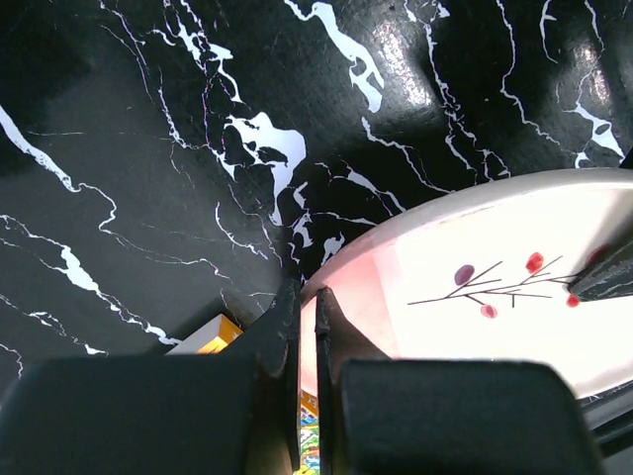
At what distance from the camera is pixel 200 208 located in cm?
19.4

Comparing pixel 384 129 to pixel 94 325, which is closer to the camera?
pixel 384 129

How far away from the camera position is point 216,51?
0.540 feet

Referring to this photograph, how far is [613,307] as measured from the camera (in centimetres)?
19.1

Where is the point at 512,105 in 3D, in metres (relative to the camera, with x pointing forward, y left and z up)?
(0.185, -0.094, 0.066)

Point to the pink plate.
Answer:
(514, 248)

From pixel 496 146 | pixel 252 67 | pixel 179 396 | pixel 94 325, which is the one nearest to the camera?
pixel 179 396

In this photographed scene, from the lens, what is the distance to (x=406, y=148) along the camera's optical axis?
19.0 cm

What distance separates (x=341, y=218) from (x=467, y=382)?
0.172 metres

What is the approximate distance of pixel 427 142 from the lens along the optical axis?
19.0 cm

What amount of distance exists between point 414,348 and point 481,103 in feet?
0.397

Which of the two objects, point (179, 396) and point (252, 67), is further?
point (252, 67)

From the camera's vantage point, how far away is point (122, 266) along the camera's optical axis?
20.5 centimetres

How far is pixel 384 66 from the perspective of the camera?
17.3 centimetres

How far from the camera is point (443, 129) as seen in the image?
188mm

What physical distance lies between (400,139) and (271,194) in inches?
2.71

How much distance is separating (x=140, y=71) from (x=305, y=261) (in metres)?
0.119

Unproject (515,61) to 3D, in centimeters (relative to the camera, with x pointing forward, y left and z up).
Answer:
(17.7, -9.2, 8.3)
